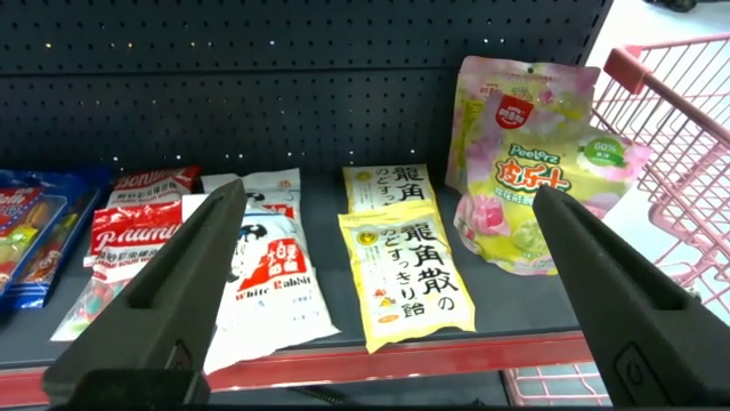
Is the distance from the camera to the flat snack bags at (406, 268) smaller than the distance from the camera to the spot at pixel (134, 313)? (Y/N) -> N
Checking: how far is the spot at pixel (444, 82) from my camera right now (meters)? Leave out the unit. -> 0.431
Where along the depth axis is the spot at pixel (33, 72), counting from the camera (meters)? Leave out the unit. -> 0.393
